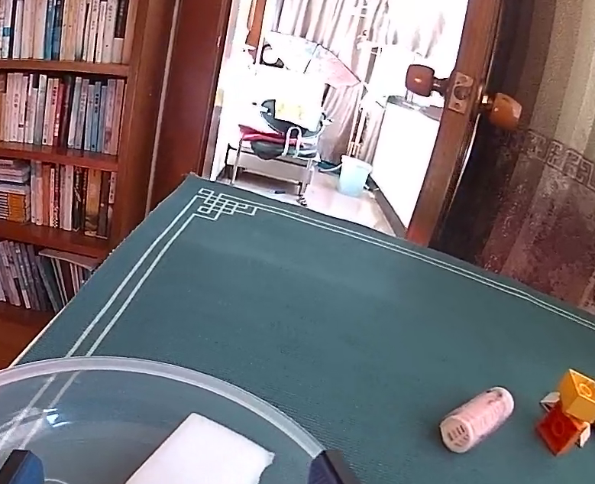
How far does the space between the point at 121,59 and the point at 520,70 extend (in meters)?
0.915

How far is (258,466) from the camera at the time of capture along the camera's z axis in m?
0.195

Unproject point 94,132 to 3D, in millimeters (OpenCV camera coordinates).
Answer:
(-516, -308, 1144)

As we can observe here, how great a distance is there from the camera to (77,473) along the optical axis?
0.181 metres

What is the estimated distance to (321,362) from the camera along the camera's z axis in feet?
1.070

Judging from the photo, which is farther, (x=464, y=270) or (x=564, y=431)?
(x=464, y=270)

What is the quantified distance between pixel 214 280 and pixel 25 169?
1.074 m

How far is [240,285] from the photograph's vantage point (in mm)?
391

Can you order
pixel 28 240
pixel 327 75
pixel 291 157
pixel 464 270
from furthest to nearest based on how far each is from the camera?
pixel 327 75, pixel 291 157, pixel 28 240, pixel 464 270

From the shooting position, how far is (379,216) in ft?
11.835

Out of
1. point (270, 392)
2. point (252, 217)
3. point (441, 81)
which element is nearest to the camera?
point (270, 392)

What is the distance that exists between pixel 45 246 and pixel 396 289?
110.8cm

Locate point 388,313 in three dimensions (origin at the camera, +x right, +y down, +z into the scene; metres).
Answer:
(0.084, 0.062, 0.420)

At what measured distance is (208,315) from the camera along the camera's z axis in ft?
1.113

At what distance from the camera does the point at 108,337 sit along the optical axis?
0.937 ft

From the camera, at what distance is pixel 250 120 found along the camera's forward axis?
2957 mm

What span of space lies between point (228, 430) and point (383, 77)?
442.0cm

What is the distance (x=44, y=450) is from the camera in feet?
0.607

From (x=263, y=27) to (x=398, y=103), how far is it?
1442mm

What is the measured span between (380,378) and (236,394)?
0.468 feet

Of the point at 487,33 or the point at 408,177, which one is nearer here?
the point at 487,33

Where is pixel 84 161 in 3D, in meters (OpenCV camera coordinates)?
(-0.545, -0.229, 1.140)

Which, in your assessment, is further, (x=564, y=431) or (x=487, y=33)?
(x=487, y=33)
